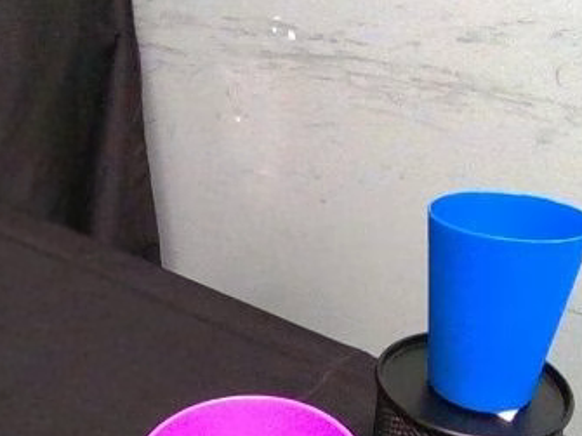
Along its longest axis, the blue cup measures 93 millimetres.
